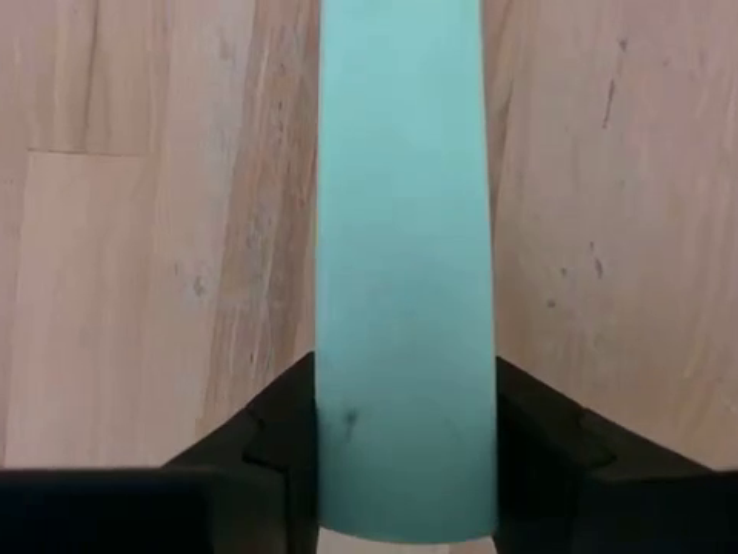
How far apart are the spot at 422,316 and the spot at 357,60 in real space, point to point? Roughly is fine. Tell me briefly.
Answer: About 4 cm apart.
From the viewpoint of this shot, is the spot at 357,60 under 4 cm away? (Y/N)
Answer: N
Which is the far one, the spot at 386,359 or the spot at 243,348? Tell me briefly.
Answer: The spot at 243,348 is further away.
Of the two, the spot at 572,525 and the spot at 263,190, which one is farther back? Tell me briefly.
Answer: The spot at 263,190, by depth.
